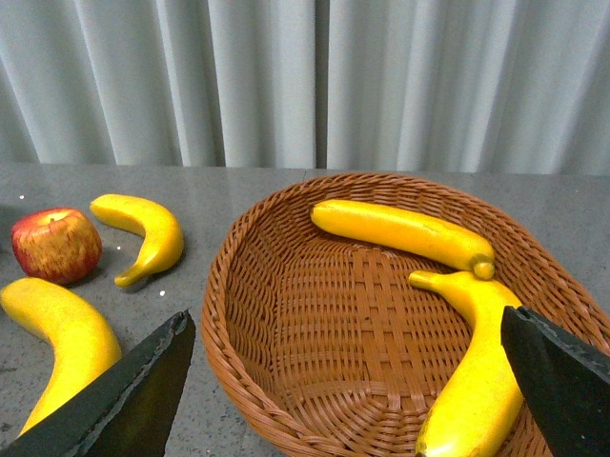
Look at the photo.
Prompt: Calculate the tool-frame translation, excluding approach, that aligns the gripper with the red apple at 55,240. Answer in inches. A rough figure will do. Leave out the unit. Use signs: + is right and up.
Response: -9, -4

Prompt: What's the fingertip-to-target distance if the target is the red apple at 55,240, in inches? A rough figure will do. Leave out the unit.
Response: 13

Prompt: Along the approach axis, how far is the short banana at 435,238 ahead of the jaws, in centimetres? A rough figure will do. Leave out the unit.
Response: 22

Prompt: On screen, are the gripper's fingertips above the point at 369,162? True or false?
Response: False

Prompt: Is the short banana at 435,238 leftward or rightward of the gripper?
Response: right

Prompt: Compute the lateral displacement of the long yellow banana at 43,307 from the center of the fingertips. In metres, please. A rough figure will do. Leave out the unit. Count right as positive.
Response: -0.21

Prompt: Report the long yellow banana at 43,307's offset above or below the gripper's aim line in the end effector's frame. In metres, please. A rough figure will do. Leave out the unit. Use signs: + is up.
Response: -0.12

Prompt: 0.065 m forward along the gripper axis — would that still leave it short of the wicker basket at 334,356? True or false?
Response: True

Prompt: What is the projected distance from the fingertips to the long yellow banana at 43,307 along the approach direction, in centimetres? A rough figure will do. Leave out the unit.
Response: 14

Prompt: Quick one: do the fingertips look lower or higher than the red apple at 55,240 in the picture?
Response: Lower

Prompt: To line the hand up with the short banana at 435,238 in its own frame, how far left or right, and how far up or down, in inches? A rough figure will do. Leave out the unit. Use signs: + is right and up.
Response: 4, -4

